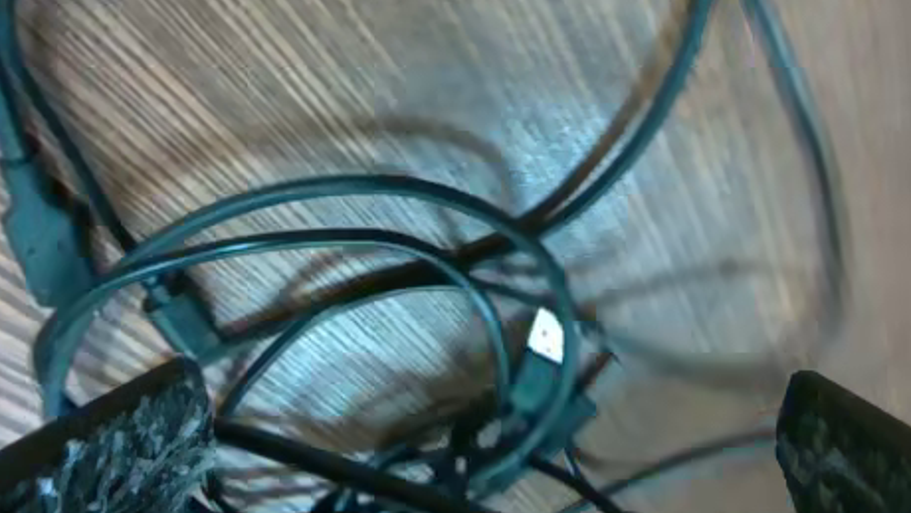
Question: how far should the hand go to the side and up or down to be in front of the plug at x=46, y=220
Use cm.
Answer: left 8.6, up 1.0

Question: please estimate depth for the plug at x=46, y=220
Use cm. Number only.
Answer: 12.1

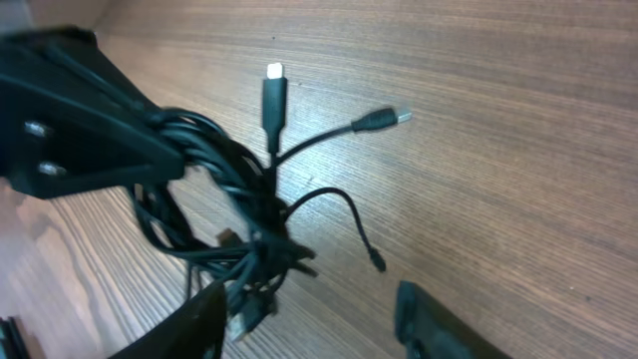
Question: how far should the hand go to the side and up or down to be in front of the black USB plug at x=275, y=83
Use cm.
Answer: left 1.9, up 5.0

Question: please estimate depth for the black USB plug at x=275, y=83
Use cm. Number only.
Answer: 14.7

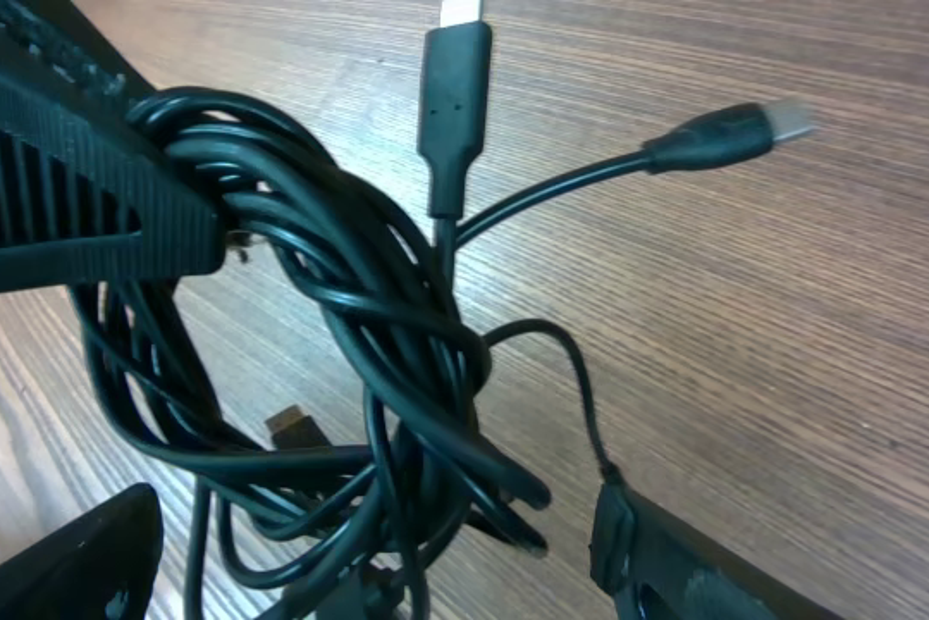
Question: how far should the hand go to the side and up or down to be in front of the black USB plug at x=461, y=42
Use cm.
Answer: right 1.3, up 7.3

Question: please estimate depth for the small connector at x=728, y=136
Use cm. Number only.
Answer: 9.9

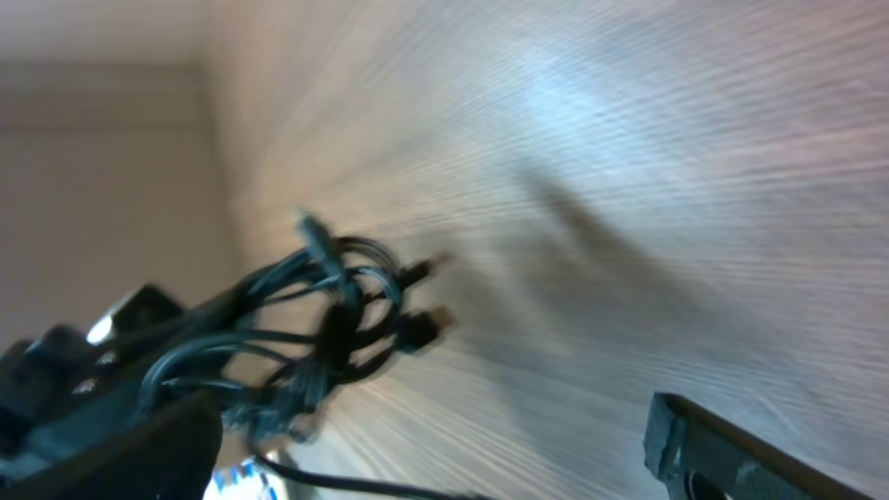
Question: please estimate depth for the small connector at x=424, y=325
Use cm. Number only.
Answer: 17.3

